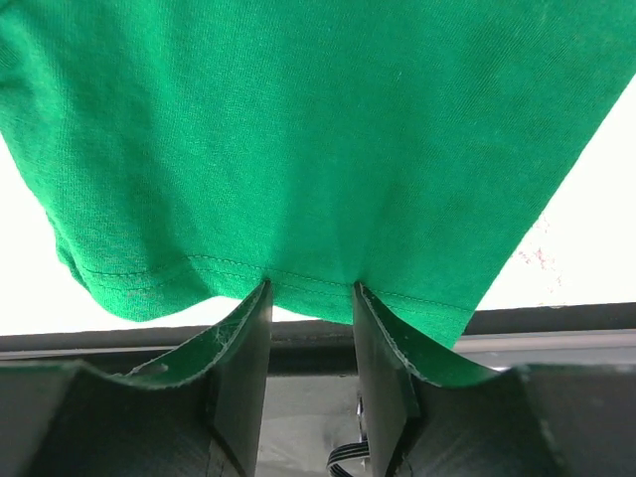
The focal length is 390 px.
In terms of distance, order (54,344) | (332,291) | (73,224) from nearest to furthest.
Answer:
1. (73,224)
2. (332,291)
3. (54,344)

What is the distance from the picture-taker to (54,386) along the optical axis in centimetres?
3.3

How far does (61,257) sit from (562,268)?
0.588 ft

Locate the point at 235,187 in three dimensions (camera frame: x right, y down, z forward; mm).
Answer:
(-26, -17, 124)

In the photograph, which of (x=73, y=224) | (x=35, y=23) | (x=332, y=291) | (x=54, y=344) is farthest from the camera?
(x=54, y=344)

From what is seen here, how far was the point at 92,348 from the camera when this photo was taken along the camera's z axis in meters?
0.18

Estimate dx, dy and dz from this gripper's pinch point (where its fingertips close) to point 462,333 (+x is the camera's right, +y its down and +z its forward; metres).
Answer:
(0.063, 0.019, 0.013)

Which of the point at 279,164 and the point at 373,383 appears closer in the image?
the point at 373,383

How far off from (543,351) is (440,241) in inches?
3.17

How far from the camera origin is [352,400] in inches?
7.49

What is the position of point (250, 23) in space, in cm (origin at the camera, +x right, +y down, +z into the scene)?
(-1.6, -5.4, 9.6)

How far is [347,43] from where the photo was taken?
0.10 metres

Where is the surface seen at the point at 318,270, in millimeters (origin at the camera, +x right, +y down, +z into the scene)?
(1, 11, 142)

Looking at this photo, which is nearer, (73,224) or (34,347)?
(73,224)

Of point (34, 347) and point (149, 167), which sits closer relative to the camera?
point (149, 167)

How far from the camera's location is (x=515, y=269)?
13.9 centimetres

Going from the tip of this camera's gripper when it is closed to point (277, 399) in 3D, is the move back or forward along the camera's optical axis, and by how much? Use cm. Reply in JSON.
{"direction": "forward", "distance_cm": 4.3}

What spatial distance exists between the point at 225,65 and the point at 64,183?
59mm

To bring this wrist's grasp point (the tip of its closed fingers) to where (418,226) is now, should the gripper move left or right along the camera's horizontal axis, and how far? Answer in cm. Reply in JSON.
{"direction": "right", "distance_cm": 3.6}

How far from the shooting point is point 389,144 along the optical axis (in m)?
0.11

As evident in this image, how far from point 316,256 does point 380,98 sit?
0.189 feet

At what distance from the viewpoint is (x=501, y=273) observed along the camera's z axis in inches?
5.54

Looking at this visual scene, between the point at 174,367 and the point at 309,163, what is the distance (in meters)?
0.07

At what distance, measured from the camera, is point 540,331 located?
15.9 centimetres

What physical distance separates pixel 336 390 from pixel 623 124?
0.15 metres

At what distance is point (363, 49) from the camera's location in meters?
0.10

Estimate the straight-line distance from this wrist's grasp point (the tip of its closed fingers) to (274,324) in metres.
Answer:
0.03
